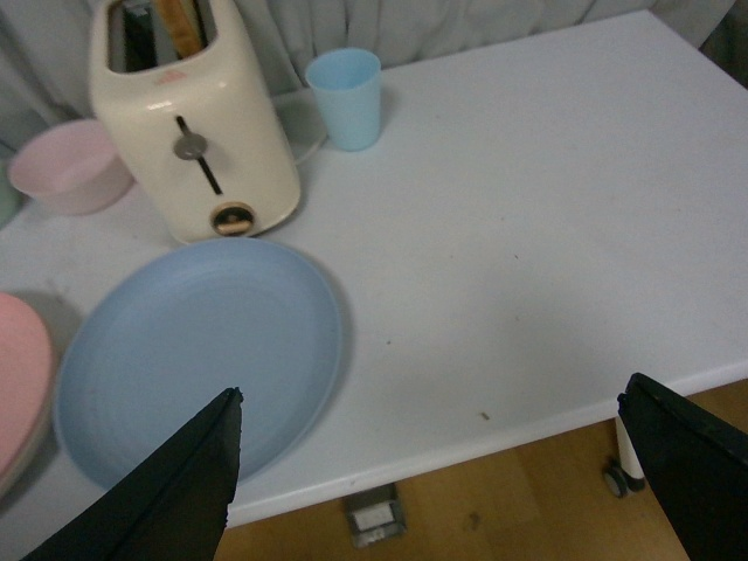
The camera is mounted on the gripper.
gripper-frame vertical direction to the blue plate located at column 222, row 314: down
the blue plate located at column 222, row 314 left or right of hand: left
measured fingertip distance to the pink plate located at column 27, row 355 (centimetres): 42.6
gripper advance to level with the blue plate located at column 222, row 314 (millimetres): 264
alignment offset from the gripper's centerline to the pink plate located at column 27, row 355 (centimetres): 30.6 to the left, 18.0 down
